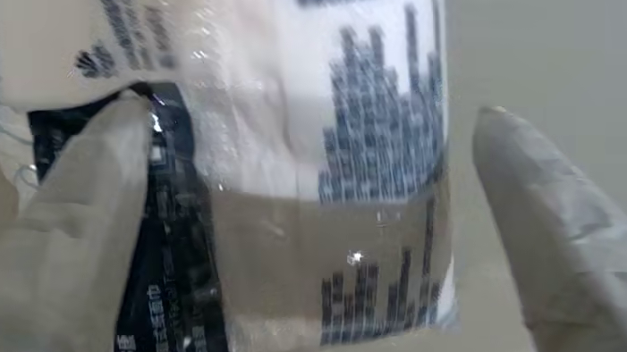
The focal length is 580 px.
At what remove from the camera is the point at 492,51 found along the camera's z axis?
387 mm

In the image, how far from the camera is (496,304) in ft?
1.512

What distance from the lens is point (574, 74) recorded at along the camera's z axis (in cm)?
40.5

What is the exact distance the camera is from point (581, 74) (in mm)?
406

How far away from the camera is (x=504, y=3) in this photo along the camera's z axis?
1.237 ft

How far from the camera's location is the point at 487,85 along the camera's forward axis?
395 mm

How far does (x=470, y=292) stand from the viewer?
1.479 ft

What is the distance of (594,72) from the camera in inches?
16.02
